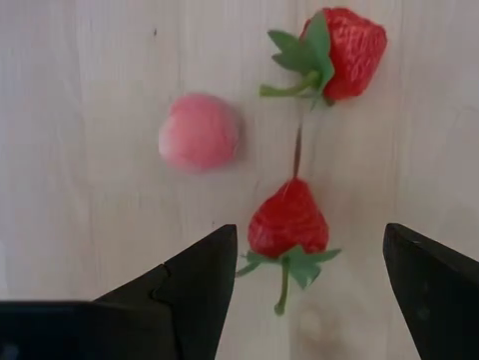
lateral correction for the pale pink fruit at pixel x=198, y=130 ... left
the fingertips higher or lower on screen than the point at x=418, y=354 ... higher
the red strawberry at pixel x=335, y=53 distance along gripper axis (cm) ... 2
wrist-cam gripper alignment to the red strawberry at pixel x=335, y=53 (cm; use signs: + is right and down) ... +1, -6
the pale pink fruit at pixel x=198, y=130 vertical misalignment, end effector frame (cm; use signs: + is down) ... -3
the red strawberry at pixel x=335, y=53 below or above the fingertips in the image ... above
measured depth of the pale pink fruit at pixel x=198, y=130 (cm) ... 11
